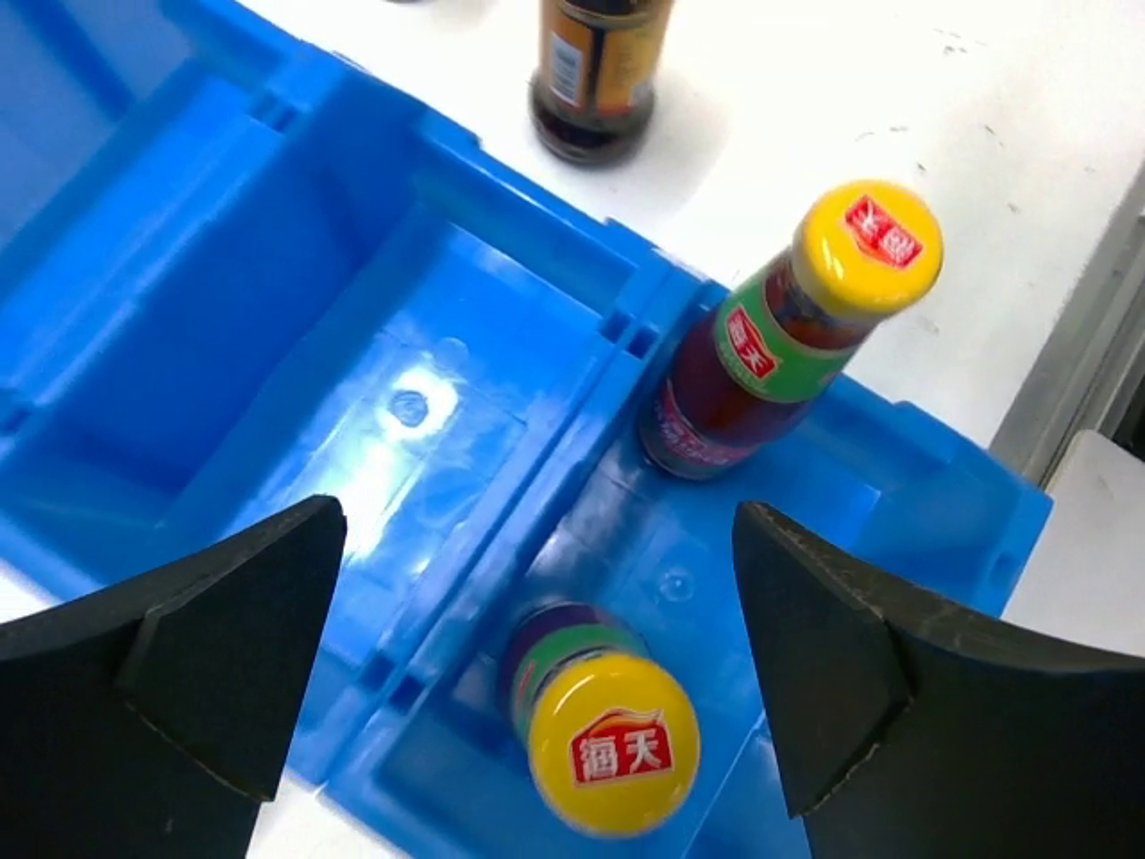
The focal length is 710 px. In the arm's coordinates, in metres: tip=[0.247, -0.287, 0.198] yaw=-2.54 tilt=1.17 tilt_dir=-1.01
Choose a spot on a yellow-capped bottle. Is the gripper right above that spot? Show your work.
Yellow-capped bottle: pixel (754, 365)
Spot straight below the gripper: (524, 555)
Error right in the image ≈ 0.066 m
Error up in the image ≈ 0.052 m
Image right, in the arm's axes = (cos(yaw), sin(yaw)) = (cos(-2.54), sin(-2.54)) = (-0.824, -0.566)
Image up, in the arm's axes = (-sin(yaw), cos(yaw)) = (0.566, -0.824)
Move = error right · image right + error up · image up = 0.066 · (-0.824, -0.566) + 0.052 · (0.566, -0.824) = (-0.025, -0.080) m
Goal = tip + move = (0.247, -0.287) + (-0.025, -0.080) = (0.222, -0.367) m
Distance to move = √((-0.025)² + (-0.080)²) = 0.084 m
Lined up (within 0.02 m)? 0.084 ≥ 0.02, so no
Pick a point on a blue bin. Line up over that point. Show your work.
Blue bin: pixel (279, 290)
Spot straight below the gripper: (524, 555)
Error right in the image ≈ -0.105 m
Error up in the image ≈ 0.118 m
Image right, in the arm's axes = (cos(yaw), sin(yaw)) = (cos(-2.54), sin(-2.54)) = (-0.824, -0.566)
Image up, in the arm's axes = (-sin(yaw), cos(yaw)) = (0.566, -0.824)
Move = error right · image right + error up · image up = -0.105 · (-0.824, -0.566) + 0.118 · (0.566, -0.824) = (0.153, -0.038) m
Goal = tip + move = (0.247, -0.287) + (0.153, -0.038) = (0.400, -0.325) m
Distance to move = √(0.153² + (-0.038)²) = 0.158 m
Lined up before moving (within 0.02 m)? 0.158 ≥ 0.02, so no
